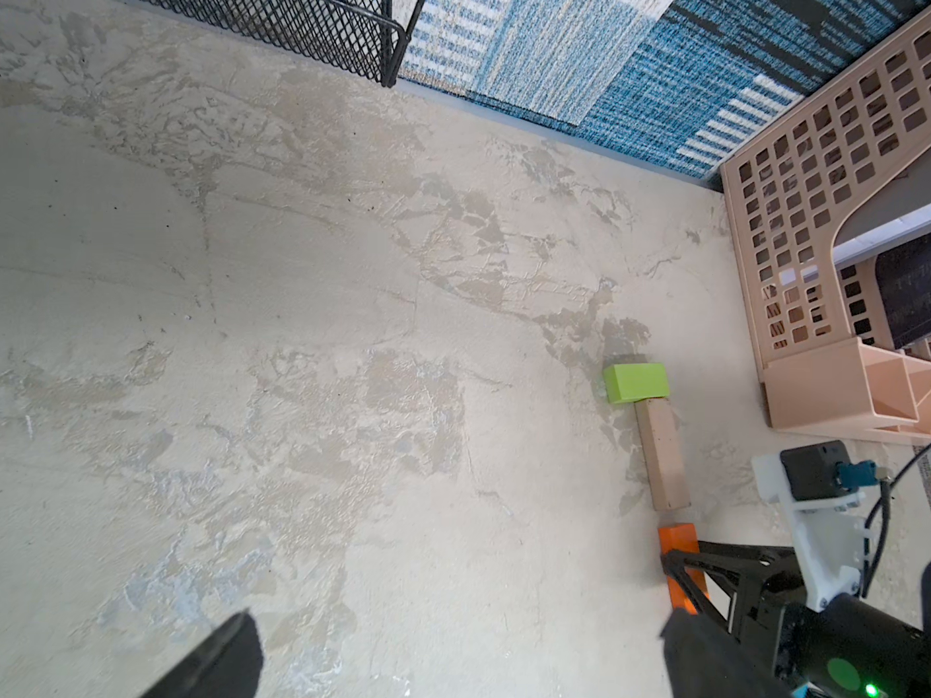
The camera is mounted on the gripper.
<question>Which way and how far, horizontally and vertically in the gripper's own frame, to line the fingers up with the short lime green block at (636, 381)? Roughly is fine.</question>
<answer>Go 135 millimeters to the right and 81 millimeters down.</answer>
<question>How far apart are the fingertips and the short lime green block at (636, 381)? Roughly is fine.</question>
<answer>That's about 322 millimeters.</answer>
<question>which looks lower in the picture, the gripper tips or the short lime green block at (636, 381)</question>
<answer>In the picture, the gripper tips appear lower than the short lime green block at (636, 381).</answer>
